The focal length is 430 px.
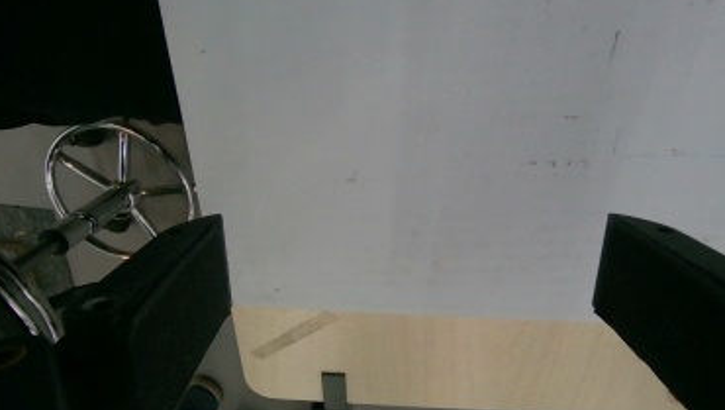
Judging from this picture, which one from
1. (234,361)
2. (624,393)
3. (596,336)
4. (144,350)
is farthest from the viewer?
(234,361)

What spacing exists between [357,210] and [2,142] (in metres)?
1.203

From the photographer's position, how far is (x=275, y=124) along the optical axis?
249mm

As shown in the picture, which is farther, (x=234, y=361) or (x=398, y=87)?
(x=234, y=361)

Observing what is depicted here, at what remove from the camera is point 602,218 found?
0.850 feet

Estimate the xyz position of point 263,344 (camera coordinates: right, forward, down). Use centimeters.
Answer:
(-8.3, 35.8, 11.7)

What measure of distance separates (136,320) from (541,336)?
0.335 meters

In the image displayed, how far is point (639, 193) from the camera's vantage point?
25.0 cm

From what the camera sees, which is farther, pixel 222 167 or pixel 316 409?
pixel 316 409

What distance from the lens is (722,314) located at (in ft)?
0.214

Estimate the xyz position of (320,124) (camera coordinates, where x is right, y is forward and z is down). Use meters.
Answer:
(-0.024, 0.247, -0.046)

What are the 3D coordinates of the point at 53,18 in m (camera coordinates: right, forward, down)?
(-0.228, 0.319, -0.138)

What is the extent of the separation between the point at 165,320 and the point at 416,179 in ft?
0.661

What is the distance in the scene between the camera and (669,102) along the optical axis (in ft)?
0.741

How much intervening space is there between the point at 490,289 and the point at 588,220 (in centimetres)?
7.7

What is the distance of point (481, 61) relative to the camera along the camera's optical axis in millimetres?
224

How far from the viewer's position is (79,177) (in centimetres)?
106.2

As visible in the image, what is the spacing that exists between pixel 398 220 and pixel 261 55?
0.411 ft

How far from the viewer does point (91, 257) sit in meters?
1.219

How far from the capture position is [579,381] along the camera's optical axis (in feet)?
1.148

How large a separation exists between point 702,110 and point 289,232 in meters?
0.249

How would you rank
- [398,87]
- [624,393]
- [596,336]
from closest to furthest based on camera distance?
[398,87] < [596,336] < [624,393]

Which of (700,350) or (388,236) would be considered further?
(388,236)
